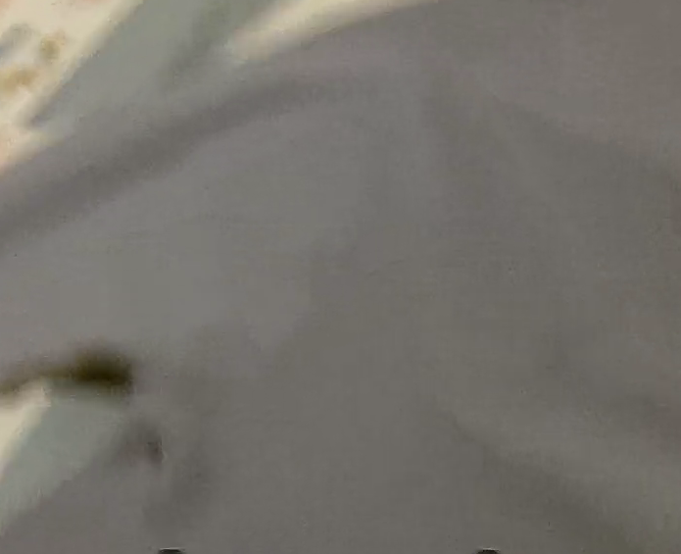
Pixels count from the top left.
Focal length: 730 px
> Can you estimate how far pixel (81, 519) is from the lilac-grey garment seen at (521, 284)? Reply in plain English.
The 3D distance between the lilac-grey garment seen at (521, 284) and pixel (81, 519) comes to 17.9 centimetres.
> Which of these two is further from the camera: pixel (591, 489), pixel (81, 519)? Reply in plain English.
Comparing how far pixel (591, 489) and pixel (81, 519) are from the camera, the farther is pixel (81, 519).
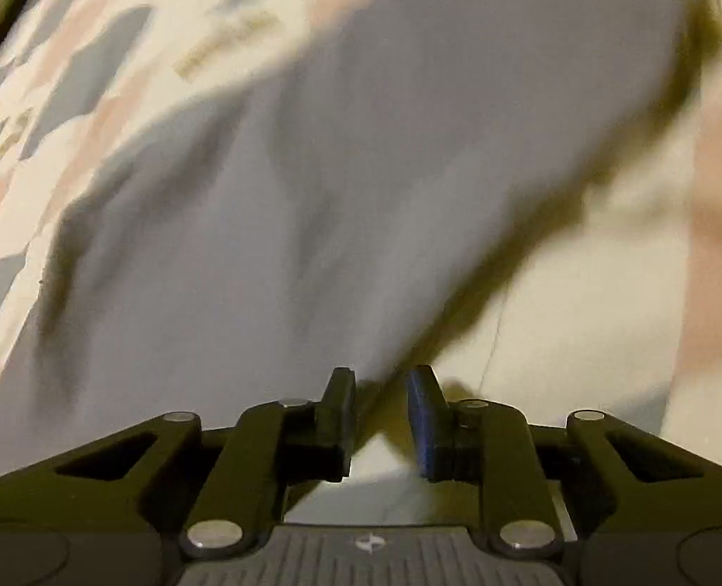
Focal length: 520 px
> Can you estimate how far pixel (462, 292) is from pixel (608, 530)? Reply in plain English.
The 3D distance between pixel (608, 530) and pixel (462, 292) comes to 10.5 centimetres.
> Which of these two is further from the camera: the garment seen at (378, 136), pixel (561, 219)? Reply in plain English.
Comparing how far the garment seen at (378, 136) and pixel (561, 219) are from the camera, the farther is the garment seen at (378, 136).
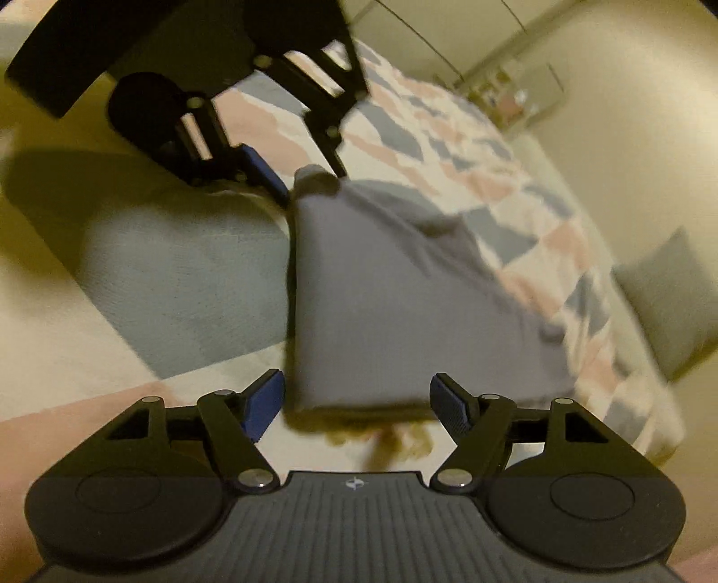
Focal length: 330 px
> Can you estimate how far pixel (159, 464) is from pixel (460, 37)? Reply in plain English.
The 3D distance between pixel (460, 37) and pixel (159, 464) comes to 202.7 centimetres.
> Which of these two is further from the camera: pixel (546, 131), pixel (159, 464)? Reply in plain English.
Comparing how far pixel (546, 131) and pixel (159, 464) are from the camera, the farther is pixel (546, 131).
